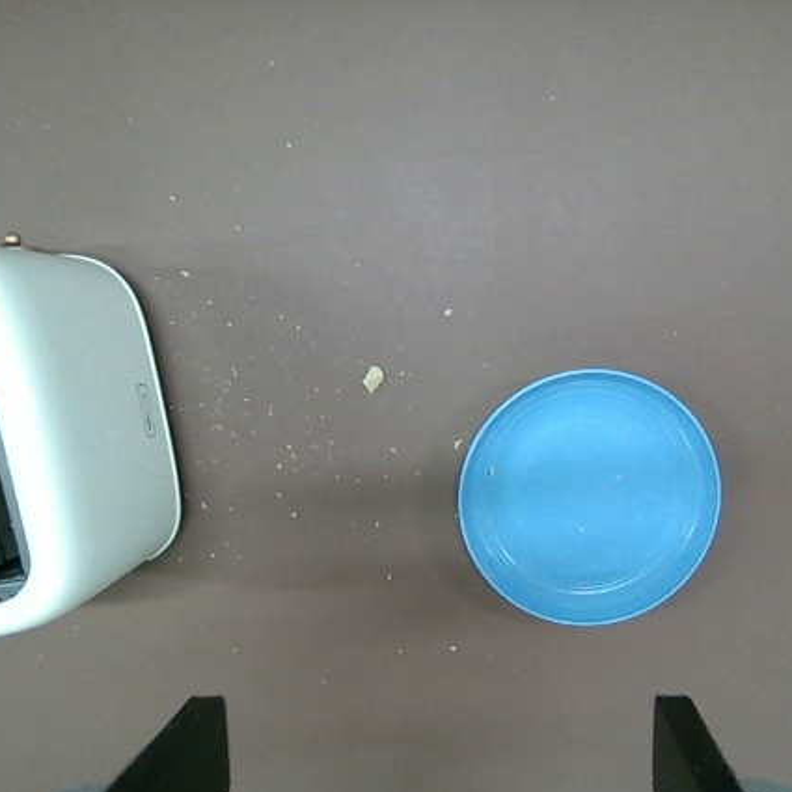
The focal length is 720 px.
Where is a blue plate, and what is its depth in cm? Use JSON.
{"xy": [587, 491], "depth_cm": 56.3}
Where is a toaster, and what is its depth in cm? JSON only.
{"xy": [21, 360], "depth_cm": 38.6}
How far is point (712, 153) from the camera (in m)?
0.528
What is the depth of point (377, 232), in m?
0.532
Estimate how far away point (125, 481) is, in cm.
46.6
